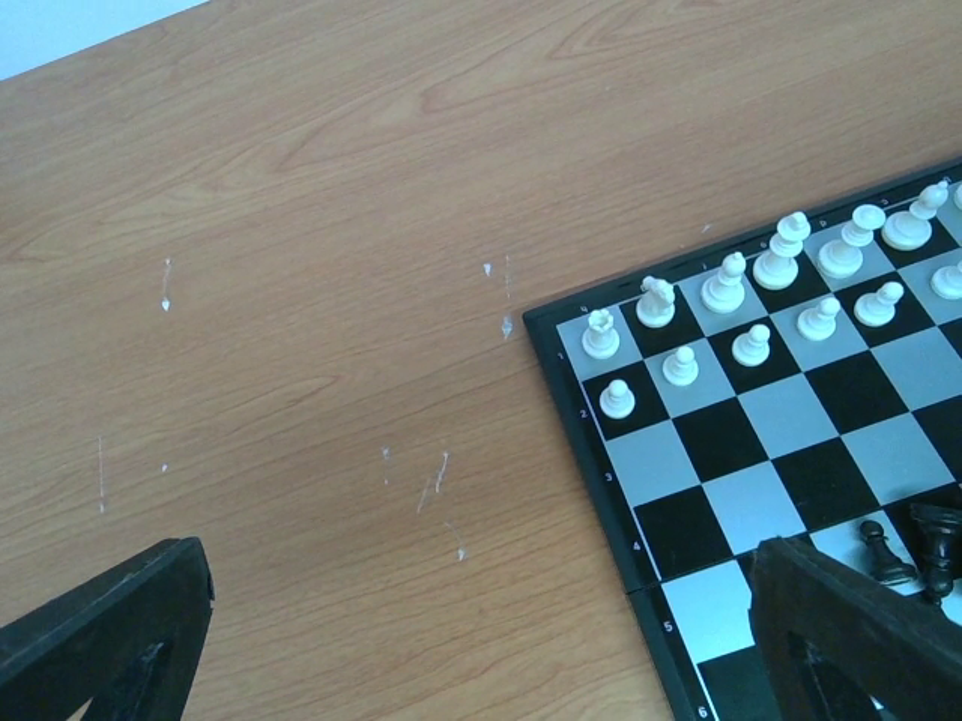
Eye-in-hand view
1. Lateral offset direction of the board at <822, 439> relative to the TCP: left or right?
right
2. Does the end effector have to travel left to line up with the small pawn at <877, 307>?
no
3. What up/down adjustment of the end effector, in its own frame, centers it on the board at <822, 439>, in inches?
down by 2.5 in
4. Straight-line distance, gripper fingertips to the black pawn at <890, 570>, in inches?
approx. 8.1 in
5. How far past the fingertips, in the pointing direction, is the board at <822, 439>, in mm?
approx. 144 mm
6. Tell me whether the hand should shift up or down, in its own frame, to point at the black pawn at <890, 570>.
down
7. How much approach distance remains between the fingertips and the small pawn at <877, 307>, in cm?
approx. 17.6 cm
